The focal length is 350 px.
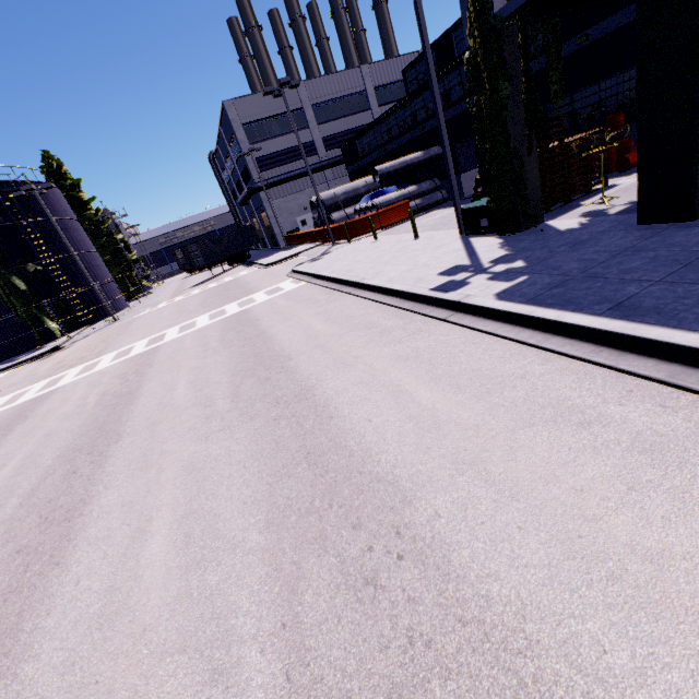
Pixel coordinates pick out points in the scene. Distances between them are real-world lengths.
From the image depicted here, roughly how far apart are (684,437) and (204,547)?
4.69 metres

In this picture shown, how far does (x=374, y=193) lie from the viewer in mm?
27531

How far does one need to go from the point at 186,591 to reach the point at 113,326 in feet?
92.8

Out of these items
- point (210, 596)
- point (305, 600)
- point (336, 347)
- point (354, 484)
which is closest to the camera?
point (305, 600)

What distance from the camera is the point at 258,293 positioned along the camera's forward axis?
698 inches

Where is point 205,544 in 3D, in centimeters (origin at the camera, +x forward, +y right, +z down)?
(374, -154, 209)

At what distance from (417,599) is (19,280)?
116 feet

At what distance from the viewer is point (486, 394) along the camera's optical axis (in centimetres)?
446

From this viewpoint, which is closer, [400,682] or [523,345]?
[400,682]

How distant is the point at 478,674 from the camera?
2.10m

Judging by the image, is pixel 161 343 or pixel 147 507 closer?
pixel 147 507

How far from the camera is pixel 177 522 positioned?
4.20 meters

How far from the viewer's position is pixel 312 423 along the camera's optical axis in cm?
519

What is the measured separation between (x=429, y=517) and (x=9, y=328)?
117 feet

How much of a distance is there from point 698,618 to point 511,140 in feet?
34.4

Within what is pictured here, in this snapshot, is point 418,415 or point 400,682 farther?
point 418,415

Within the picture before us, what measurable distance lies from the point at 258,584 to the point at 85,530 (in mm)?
3133

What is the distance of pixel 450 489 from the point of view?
11.0ft

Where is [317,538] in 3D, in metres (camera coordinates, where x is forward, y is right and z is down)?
(3.34, -0.31, 1.81)

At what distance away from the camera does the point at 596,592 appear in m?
2.27

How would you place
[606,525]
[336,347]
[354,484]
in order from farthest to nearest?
[336,347] → [354,484] → [606,525]

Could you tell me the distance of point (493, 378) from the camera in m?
4.73

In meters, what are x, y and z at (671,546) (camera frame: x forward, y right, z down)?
(2.36, 2.17, 1.33)
